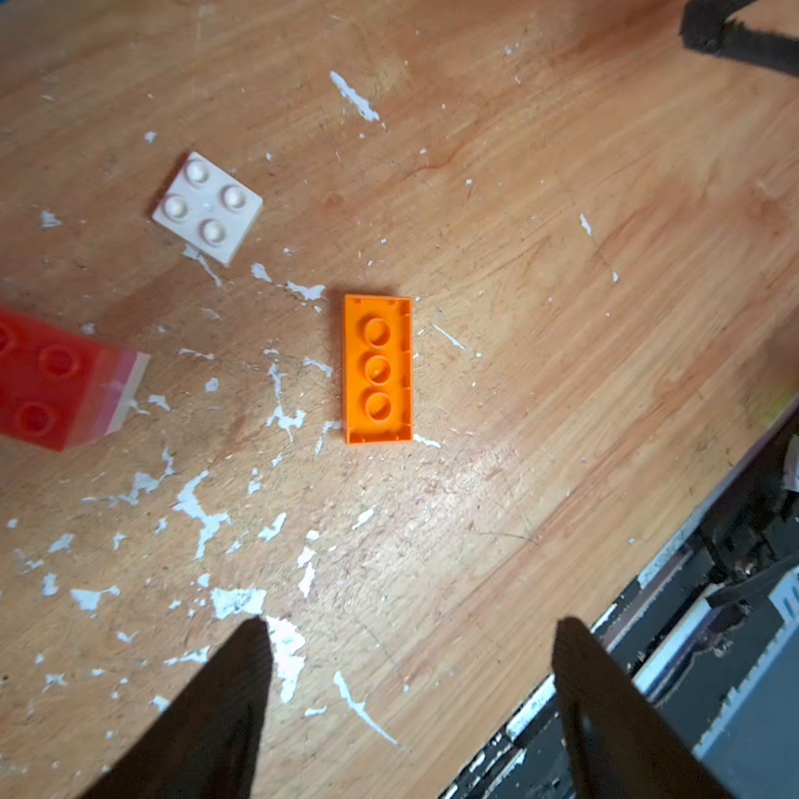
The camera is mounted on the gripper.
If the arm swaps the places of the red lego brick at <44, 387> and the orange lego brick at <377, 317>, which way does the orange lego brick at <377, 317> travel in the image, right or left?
Left
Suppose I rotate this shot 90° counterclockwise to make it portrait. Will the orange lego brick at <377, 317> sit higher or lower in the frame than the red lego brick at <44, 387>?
Higher
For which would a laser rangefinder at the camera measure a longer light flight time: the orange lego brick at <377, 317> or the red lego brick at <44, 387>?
The orange lego brick
